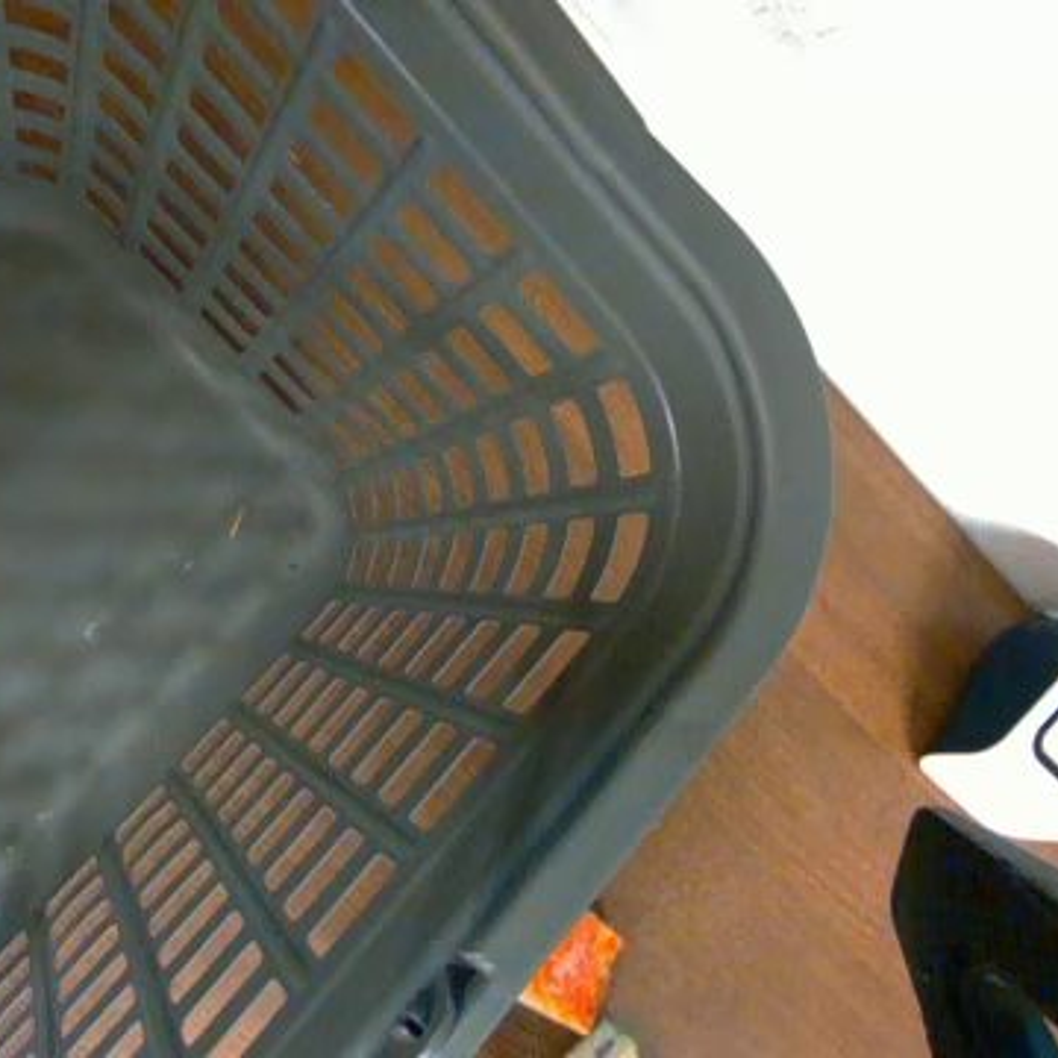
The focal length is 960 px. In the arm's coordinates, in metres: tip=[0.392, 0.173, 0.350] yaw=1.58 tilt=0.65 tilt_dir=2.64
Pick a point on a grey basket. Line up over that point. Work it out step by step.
Grey basket: at (204, 518)
Going straight down, the gripper lands at: (154, 680)
Gap right in the image ~ 0.018 m
Gap up in the image ~ 0.070 m
Image right, in the arm's axes = (cos(yaw), sin(yaw)) = (cos(1.58), sin(1.58)) = (-0.009, 1.000)
Image up, in the arm's axes = (-sin(yaw), cos(yaw)) = (-1.000, -0.009)
Move = gap right * image right + gap up * image up = 0.018 * (-0.009, 1.000) + 0.070 * (-1.000, -0.009) = (-0.070, 0.017) m
New position = tip + move = (0.392, 0.173) + (-0.070, 0.017) = (0.322, 0.190) m
Distance to move = sqrt((-0.070)**2 + 0.017**2) = 0.072 m
Lined up already (within 0.02 m)? 0.072 >= 0.02, so no
